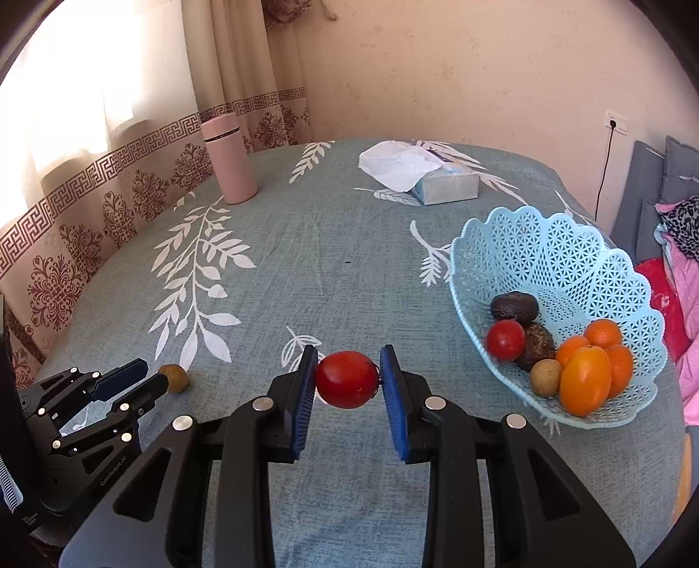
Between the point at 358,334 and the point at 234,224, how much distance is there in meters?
0.265

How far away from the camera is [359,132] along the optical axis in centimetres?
107.4

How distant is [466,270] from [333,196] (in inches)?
9.76

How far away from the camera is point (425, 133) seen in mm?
1006

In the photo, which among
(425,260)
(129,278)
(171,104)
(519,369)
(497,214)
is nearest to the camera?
(519,369)

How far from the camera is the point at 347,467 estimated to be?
0.455 feet

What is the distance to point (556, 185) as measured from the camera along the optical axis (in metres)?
0.362

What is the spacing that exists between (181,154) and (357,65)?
0.839 meters

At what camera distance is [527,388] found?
0.140 metres

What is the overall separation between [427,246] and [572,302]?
0.171 meters

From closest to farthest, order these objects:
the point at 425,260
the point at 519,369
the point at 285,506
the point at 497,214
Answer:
1. the point at 285,506
2. the point at 519,369
3. the point at 497,214
4. the point at 425,260

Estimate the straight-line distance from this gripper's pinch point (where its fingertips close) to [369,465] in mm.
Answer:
75

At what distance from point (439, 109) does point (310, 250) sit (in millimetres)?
1034

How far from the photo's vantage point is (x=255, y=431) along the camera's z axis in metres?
0.065

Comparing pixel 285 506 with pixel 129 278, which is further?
pixel 129 278

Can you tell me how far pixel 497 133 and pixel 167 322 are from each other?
1291 millimetres

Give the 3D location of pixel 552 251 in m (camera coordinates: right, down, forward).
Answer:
(0.214, -0.036, 0.217)

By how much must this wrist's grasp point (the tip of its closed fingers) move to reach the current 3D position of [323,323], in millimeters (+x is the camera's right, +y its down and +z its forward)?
(-21, -5, 97)

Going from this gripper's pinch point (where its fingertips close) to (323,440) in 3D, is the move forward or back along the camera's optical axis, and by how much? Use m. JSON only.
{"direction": "forward", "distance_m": 0.024}

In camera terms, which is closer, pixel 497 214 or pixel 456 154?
pixel 497 214

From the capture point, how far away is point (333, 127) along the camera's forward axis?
3.551 ft

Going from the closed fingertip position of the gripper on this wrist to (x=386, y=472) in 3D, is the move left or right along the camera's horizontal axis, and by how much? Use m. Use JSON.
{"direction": "right", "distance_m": 0.023}

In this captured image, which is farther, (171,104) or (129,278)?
(171,104)

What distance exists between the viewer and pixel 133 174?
0.416 metres

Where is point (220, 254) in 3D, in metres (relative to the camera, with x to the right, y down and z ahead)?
(-0.163, -0.041, 0.320)

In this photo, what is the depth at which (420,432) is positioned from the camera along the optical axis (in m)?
0.069

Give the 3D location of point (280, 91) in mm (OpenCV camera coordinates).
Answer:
(-283, -839, 913)
